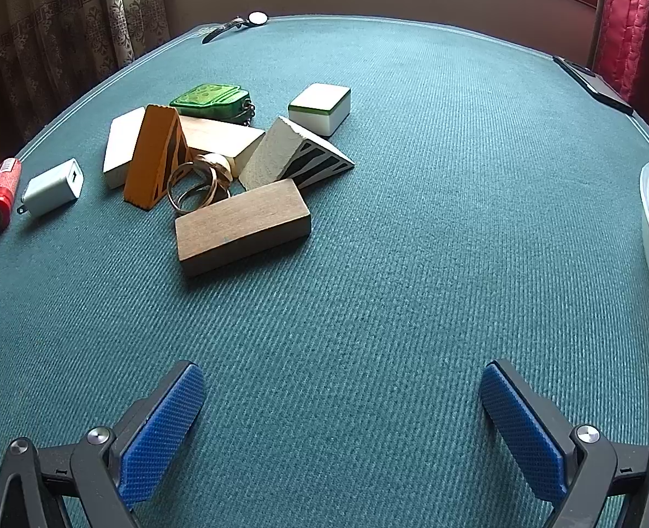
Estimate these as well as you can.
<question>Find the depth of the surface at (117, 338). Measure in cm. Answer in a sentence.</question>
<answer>In this image, the depth of the surface at (117, 338) is roughly 12.5 centimeters.</answer>
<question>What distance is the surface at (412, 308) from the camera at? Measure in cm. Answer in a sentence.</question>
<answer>In camera coordinates, the surface at (412, 308) has a depth of 12.8 centimeters.</answer>
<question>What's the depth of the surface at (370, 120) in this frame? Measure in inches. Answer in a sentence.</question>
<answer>The surface at (370, 120) lies at roughly 8.4 inches from the camera.</answer>
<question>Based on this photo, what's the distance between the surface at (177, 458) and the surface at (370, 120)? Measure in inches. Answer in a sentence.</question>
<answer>The vector from the surface at (177, 458) to the surface at (370, 120) has a length of 8.6 inches.</answer>
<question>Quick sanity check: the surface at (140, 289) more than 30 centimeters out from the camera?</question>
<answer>No</answer>
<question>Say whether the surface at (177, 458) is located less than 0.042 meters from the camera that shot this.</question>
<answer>No</answer>
